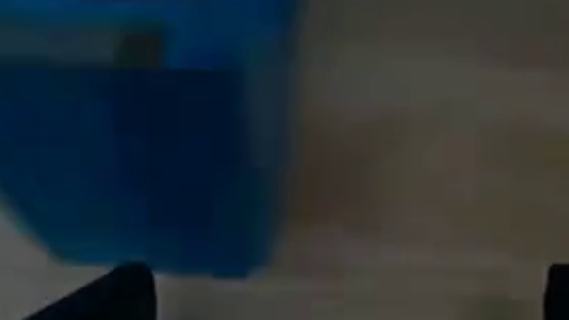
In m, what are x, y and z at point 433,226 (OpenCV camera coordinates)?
(0.030, 0.013, 0.134)

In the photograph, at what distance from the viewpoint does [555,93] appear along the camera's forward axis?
14.8 centimetres

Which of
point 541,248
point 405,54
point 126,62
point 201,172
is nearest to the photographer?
point 126,62

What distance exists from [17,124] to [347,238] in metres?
0.069

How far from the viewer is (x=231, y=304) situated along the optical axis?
0.416 feet

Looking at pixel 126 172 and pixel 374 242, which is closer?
pixel 126 172

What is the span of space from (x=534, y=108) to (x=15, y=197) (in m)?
0.107

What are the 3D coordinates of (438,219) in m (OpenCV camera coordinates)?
(0.031, 0.012, 0.135)

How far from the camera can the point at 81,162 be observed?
0.096m

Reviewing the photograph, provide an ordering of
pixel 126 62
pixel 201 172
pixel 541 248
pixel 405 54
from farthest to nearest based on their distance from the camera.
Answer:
1. pixel 405 54
2. pixel 541 248
3. pixel 201 172
4. pixel 126 62

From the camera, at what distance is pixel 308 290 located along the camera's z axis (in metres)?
0.128

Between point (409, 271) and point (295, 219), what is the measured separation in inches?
0.97

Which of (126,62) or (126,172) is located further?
(126,172)

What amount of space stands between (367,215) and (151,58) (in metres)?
0.070

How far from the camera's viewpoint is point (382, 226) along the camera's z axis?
134 mm

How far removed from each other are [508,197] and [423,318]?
0.032 meters

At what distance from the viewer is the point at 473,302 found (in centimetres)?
12.6

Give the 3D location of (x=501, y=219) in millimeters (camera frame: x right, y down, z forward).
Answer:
(44, 12, 134)

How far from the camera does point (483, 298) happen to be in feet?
0.416

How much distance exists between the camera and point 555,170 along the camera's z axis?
0.139 meters

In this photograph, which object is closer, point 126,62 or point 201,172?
point 126,62

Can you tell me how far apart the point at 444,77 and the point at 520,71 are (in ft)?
0.057

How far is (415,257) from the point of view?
0.429ft
